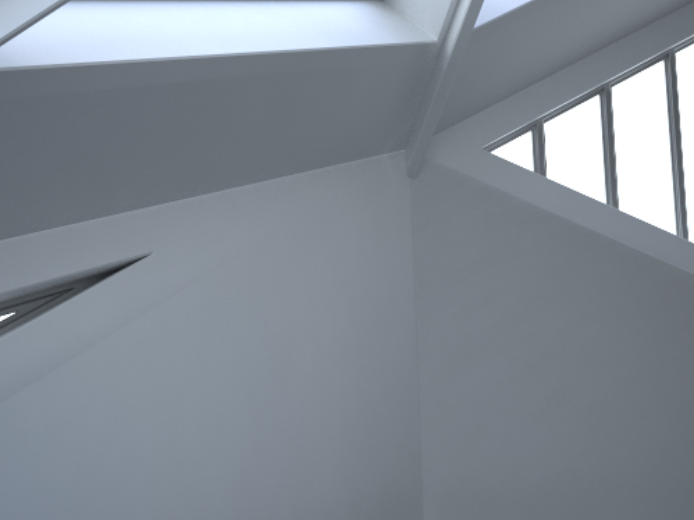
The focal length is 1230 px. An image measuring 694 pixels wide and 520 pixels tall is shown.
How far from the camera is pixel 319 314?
15.7m

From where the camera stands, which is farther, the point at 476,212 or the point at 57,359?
the point at 476,212

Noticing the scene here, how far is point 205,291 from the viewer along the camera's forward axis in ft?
44.7

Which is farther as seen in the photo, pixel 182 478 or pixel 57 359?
pixel 182 478

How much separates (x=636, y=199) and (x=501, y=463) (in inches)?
204

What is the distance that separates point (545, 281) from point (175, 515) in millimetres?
8078

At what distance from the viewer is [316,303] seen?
1567 cm

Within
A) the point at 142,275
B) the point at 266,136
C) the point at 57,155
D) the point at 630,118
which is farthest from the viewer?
the point at 630,118

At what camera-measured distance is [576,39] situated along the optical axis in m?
19.1

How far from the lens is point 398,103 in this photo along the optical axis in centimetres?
1697

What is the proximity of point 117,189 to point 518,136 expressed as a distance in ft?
29.1

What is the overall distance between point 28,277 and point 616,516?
10.6 metres

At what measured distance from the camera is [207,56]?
12.3 metres

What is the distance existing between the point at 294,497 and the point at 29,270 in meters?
4.74

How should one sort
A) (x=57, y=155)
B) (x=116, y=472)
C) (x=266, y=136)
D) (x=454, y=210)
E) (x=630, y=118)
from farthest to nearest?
(x=630, y=118) > (x=454, y=210) > (x=266, y=136) > (x=116, y=472) > (x=57, y=155)

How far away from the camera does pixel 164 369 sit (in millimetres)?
12859

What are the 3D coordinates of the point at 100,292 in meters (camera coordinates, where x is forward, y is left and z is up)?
(12.28, 2.44, -0.33)

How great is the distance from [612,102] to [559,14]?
2721 millimetres

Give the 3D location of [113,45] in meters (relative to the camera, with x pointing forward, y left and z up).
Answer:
(11.33, 2.13, 1.96)

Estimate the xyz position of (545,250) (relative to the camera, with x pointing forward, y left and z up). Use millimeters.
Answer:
(18909, -3061, 138)

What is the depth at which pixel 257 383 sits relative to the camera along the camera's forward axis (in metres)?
14.3

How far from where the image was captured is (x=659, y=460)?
18.9 meters

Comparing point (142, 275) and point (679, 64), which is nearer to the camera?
point (142, 275)
